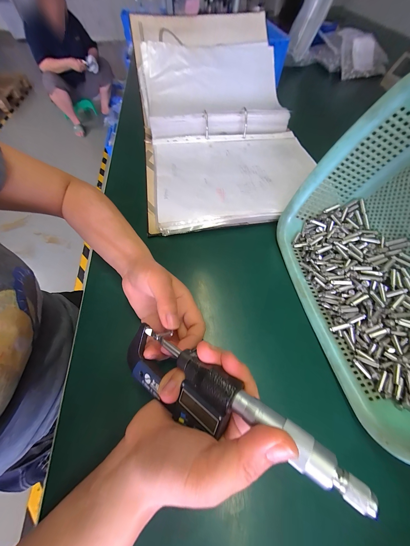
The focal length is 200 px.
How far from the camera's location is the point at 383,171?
0.247 metres

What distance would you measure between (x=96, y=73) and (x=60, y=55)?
0.189 meters

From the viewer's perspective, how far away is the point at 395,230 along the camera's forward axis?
0.807 feet

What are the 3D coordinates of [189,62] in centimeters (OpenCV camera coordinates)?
(-3.5, -46.4, 44.5)

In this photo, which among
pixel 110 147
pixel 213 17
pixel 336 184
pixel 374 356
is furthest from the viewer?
pixel 110 147

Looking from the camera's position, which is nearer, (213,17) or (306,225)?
(306,225)

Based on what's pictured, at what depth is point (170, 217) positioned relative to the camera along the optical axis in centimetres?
31.3

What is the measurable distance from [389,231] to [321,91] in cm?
76.5

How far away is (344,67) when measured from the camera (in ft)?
2.092

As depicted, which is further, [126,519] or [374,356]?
[374,356]

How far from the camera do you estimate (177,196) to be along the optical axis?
336 mm

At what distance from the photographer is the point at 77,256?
112.5 cm

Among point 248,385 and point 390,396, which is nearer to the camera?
point 248,385

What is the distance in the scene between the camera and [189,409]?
0.490ft

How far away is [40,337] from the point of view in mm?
253

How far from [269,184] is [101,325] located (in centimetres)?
35.1

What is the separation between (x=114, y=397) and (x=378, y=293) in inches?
13.02

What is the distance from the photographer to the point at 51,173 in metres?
0.268

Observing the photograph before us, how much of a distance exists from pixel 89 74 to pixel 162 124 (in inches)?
55.84

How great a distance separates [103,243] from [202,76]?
453 millimetres

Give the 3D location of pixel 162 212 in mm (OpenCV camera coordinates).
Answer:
(-66, -96, 316)

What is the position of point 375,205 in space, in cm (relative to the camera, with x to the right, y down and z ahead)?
(22.2, -8.8, 26.3)

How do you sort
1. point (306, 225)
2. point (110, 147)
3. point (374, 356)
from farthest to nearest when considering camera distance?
point (110, 147), point (306, 225), point (374, 356)
